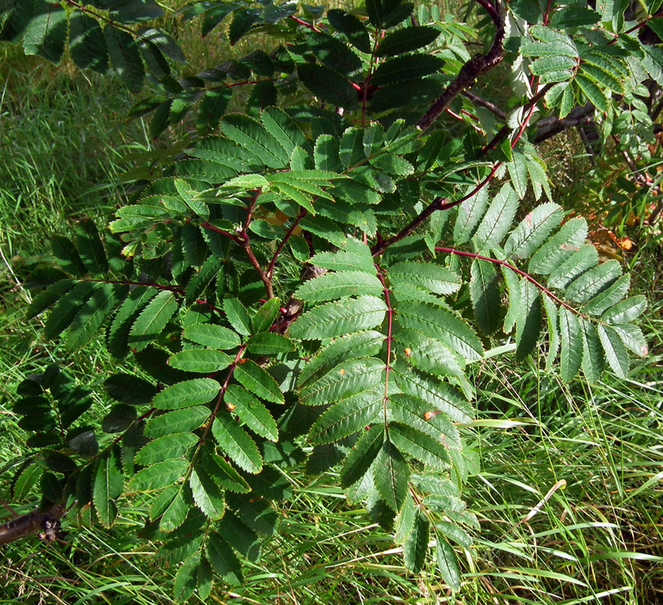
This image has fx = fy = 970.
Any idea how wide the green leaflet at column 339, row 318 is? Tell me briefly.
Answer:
Around 1.7 centimeters across.
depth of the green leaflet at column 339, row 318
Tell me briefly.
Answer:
50.4 centimeters from the camera.
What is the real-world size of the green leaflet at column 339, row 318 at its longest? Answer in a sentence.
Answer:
It comes to about 5.2 centimeters.
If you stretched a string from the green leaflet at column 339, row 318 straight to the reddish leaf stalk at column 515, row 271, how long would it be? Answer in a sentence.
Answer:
It's about 13.0 centimeters.
